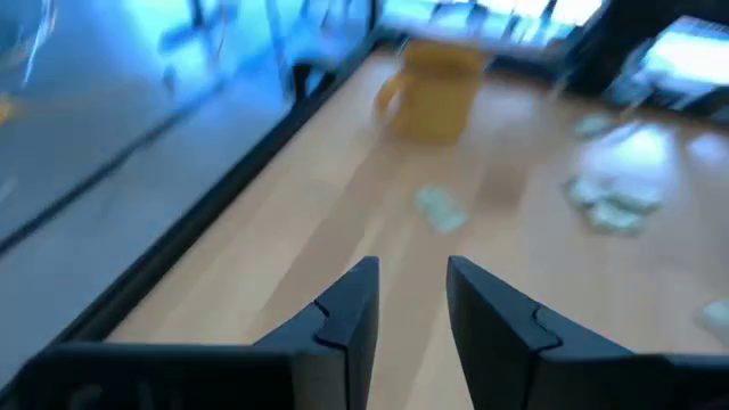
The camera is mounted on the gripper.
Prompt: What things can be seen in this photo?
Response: A wooden table, a yellow mug, small pale green-white pieces, and black gripper fingers.

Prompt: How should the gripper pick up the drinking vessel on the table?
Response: Grip it gently by the handle or around the sides and keep it upright in case there is something inside.

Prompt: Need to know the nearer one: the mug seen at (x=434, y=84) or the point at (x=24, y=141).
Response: The mug seen at (x=434, y=84) is closer to the camera.

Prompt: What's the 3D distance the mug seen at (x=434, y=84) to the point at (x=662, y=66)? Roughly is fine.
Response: About 446 mm, straight-line.

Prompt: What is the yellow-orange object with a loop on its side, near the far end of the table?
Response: It looks like a mug.

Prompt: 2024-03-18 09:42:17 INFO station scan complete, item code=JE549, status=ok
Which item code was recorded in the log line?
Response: The recorded item code was JE549.

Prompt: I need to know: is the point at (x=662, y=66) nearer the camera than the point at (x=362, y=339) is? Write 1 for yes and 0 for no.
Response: 0

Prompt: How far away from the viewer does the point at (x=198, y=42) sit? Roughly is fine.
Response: 2514 mm from the camera.

